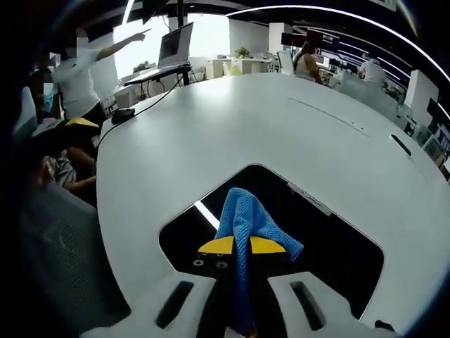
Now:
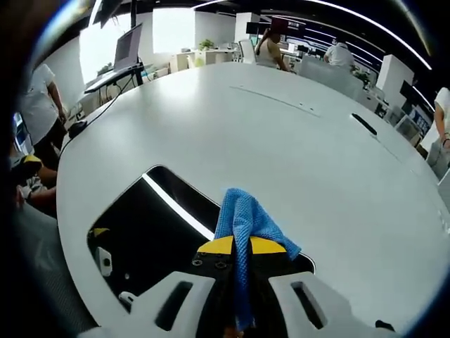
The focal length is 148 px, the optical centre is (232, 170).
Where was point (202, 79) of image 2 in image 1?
[257, 86]
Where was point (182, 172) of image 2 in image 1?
[281, 171]
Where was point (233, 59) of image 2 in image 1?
[268, 69]
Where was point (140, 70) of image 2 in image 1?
[187, 69]
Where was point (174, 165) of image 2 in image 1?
[270, 163]
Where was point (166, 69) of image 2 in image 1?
[202, 73]
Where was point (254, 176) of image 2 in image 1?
[337, 180]
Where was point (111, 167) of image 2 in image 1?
[189, 157]
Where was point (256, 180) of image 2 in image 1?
[339, 183]
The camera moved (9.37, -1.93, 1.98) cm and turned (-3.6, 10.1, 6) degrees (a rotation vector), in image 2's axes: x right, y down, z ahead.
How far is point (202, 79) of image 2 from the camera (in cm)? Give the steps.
Same point in image 1: (257, 86)
Lens distortion: too large to triangulate
Depth by eye ≈ 49.7 cm
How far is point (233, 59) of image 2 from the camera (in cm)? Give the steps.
Same point in image 1: (268, 69)
Lens distortion: too large to triangulate
Depth by eye ≈ 331.5 cm
